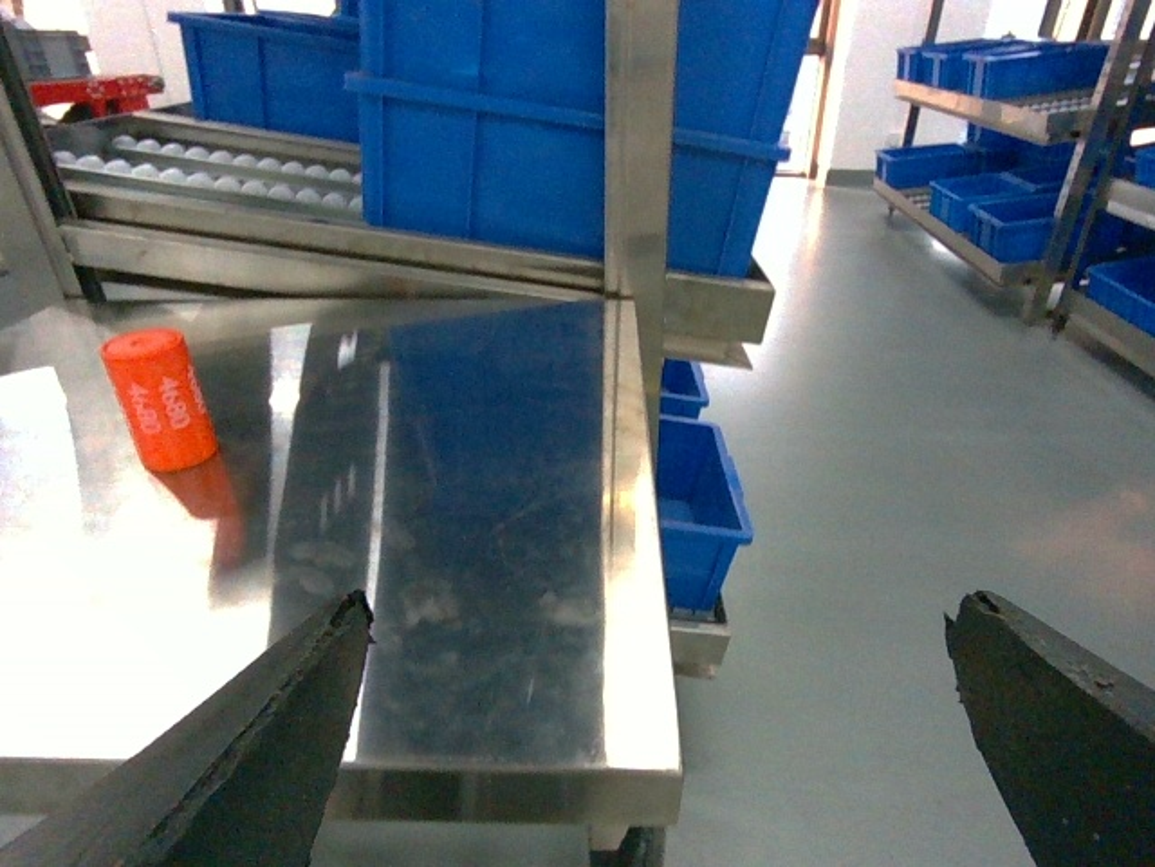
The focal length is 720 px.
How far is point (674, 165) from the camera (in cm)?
77.4
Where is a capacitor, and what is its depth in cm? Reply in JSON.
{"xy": [159, 400], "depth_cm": 44.8}
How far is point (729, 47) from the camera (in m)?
0.715
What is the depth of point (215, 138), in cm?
114.7
